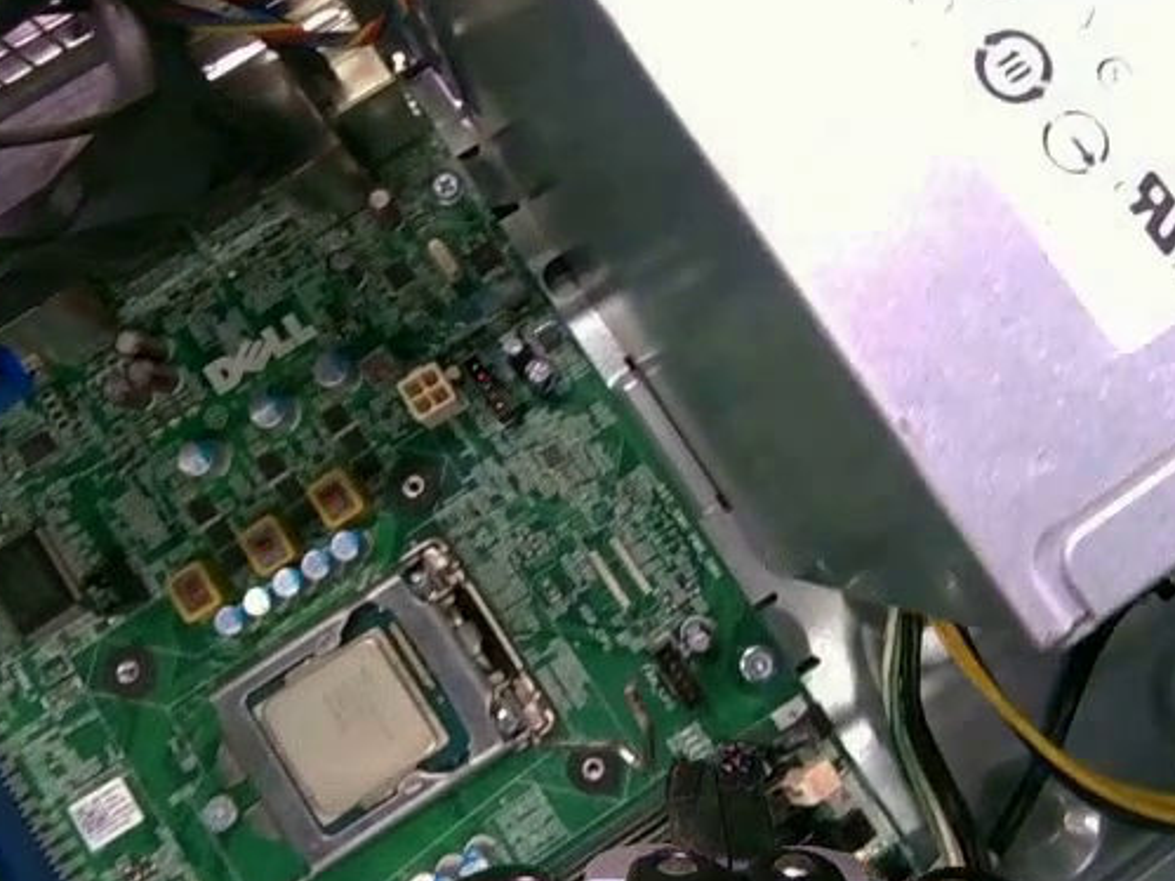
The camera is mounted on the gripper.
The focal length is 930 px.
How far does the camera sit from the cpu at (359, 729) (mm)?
around 202 mm
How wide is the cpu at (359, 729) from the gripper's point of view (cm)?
around 3.3 cm
